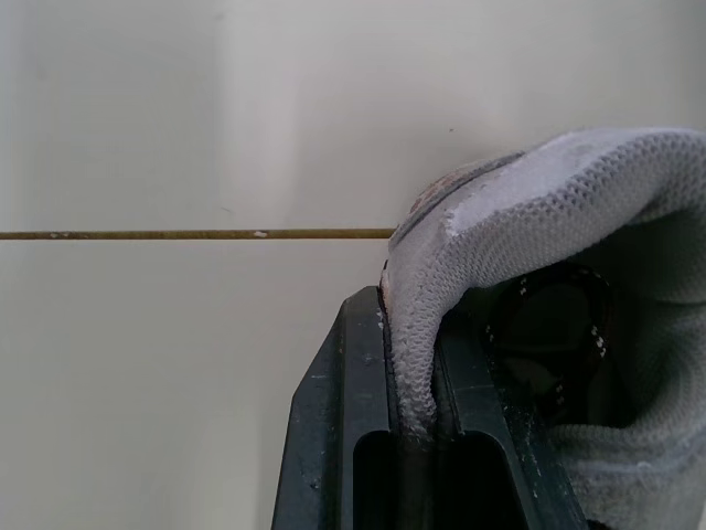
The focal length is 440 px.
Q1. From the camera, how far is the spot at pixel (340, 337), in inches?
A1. 2.8in

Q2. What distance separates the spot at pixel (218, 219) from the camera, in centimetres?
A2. 11.5cm

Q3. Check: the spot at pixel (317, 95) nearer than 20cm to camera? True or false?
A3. true

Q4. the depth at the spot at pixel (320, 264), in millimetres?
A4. 112mm

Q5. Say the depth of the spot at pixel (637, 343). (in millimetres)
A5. 76mm

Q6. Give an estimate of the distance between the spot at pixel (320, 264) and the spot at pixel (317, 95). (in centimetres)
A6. 4.5cm

